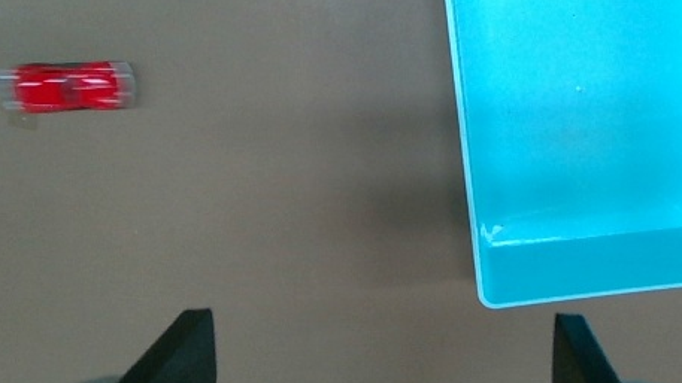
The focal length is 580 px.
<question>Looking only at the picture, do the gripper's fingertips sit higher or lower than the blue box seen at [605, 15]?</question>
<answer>lower</answer>
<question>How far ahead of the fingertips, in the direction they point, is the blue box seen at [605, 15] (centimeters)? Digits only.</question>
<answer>39</answer>
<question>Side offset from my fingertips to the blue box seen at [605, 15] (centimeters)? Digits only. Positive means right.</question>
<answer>18</answer>
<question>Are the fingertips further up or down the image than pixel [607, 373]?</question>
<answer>up</answer>
